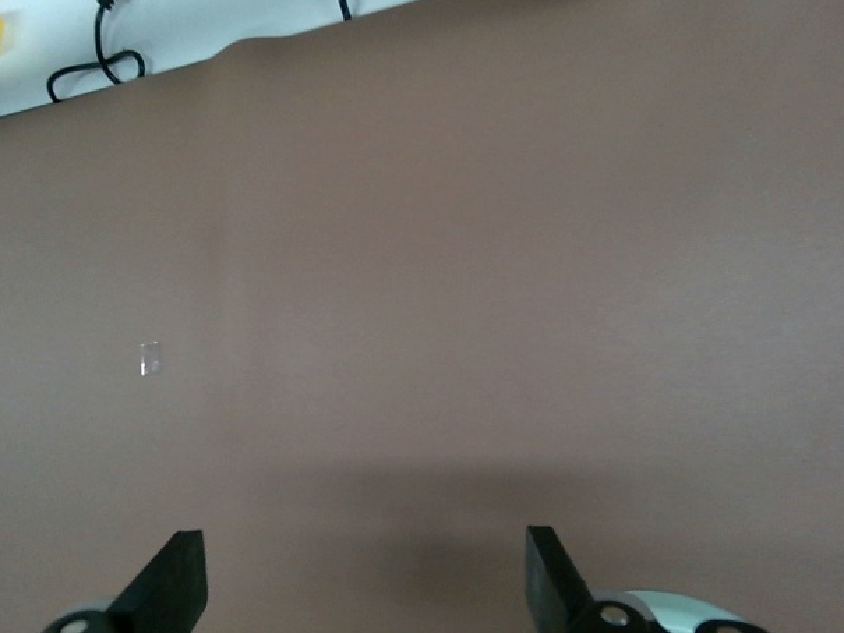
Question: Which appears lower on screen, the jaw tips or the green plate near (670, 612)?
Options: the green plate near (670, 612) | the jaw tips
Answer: the green plate near (670, 612)

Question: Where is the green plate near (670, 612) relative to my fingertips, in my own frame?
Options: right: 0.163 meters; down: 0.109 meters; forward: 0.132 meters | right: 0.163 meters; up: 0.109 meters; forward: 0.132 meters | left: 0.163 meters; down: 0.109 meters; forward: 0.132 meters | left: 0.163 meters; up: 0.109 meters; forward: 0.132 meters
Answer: right: 0.163 meters; down: 0.109 meters; forward: 0.132 meters

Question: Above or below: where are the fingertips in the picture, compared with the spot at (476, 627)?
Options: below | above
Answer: above

